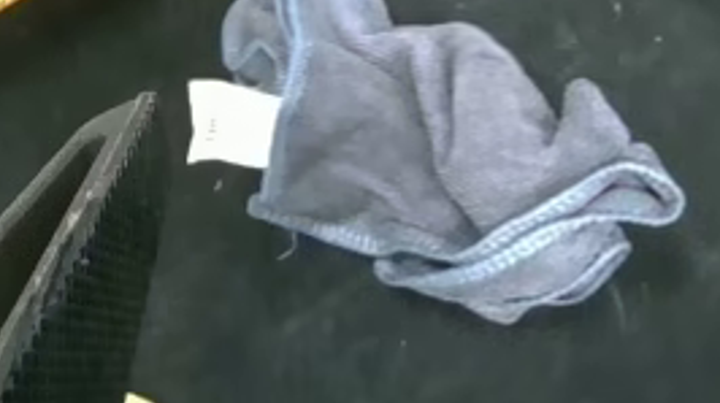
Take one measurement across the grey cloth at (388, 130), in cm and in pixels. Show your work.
Real span ≈ 15.7 cm
Opposite edges: (222, 40), (623, 259)
Span in pixels = √((623 - 222)² + (259 - 40)²) = 457 px
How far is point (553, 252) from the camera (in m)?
0.268
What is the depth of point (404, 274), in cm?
28.5
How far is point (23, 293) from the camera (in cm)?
8.5
